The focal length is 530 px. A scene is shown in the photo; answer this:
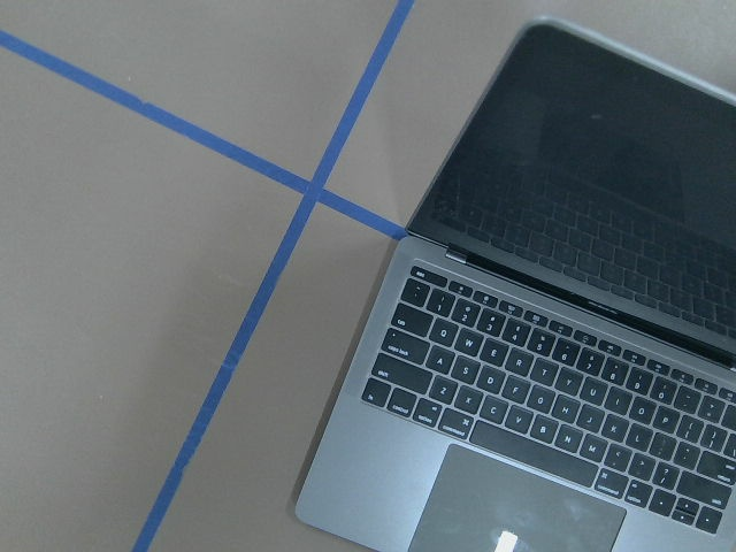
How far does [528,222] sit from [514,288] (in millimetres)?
78

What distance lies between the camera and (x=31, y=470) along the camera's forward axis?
37.7cm

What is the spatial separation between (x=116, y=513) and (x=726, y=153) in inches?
16.61

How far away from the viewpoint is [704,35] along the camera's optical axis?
389 mm

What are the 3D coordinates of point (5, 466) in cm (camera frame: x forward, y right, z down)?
(37.6, -25.8, 13.4)

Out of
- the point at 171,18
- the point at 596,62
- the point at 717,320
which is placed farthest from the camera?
the point at 171,18

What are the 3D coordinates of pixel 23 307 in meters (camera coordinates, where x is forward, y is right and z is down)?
(0.376, -0.243, 0.021)

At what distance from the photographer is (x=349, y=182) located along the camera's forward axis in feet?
1.254

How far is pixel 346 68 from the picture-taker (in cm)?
38.1

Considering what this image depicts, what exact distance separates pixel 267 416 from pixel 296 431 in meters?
0.023

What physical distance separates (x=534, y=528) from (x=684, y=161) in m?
0.279

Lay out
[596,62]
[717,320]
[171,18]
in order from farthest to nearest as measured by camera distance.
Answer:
1. [171,18]
2. [717,320]
3. [596,62]

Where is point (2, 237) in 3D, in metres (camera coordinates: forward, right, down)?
(0.375, -0.257, -0.029)

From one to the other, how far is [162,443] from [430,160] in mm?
279

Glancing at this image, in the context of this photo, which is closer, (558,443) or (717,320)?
(717,320)

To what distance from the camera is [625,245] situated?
0.303 meters

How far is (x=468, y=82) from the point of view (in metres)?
0.385

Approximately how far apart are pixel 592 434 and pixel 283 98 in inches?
12.88

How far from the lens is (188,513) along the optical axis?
14.99 inches

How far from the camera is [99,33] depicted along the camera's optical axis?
37.5 centimetres

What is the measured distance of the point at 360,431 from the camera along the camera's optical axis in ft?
1.238

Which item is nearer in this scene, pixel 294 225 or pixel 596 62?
pixel 596 62

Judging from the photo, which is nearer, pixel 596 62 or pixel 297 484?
pixel 596 62
